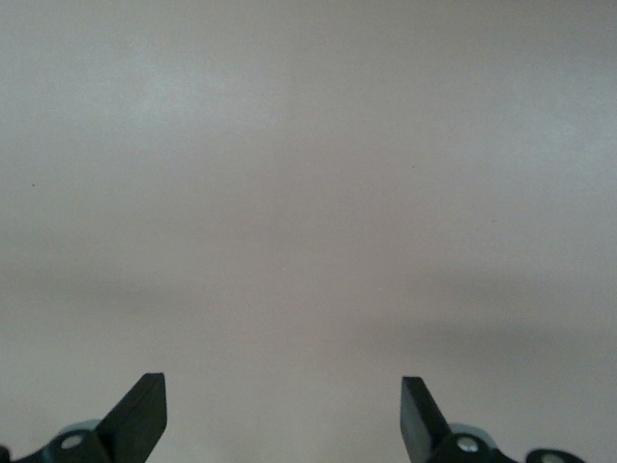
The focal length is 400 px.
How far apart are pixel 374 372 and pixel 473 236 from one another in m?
0.236

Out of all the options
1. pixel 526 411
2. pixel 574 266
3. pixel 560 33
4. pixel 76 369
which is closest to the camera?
pixel 560 33

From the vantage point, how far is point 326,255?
54.9 centimetres

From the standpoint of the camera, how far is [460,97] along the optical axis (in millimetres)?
508

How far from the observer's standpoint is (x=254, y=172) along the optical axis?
0.539 meters

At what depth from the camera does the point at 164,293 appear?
1.884ft

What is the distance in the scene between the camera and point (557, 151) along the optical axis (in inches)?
20.04

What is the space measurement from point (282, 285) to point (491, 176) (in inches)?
12.39

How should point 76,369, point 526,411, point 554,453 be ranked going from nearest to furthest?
point 554,453 → point 526,411 → point 76,369

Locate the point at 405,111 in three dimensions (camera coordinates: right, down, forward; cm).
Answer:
(12.4, -15.4, 51.4)

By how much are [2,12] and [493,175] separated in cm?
67.5

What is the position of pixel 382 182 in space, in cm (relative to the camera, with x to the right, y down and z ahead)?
(9.8, -6.4, 53.0)

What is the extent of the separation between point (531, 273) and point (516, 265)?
24 mm

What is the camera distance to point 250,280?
56.3 centimetres

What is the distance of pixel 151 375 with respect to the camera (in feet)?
0.477

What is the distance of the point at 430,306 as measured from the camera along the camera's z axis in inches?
21.66

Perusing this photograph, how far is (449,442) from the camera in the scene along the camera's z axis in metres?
0.104

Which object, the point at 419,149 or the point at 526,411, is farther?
the point at 526,411

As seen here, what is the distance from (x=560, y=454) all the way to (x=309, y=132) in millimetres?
473

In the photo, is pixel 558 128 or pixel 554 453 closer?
pixel 554 453

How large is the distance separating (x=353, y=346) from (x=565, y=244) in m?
0.317

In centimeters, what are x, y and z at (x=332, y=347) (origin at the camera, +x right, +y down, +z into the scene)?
(3.5, 16.6, 56.9)

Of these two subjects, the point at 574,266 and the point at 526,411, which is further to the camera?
the point at 526,411
